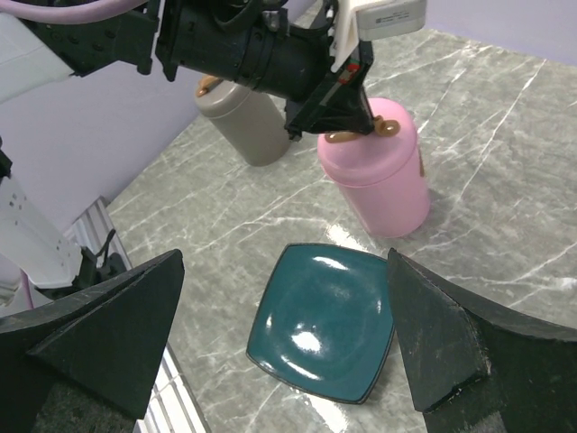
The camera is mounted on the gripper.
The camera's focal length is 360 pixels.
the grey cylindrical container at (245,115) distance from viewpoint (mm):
558
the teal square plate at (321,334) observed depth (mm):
448
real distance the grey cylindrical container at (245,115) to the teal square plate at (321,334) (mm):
345
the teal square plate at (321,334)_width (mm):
183
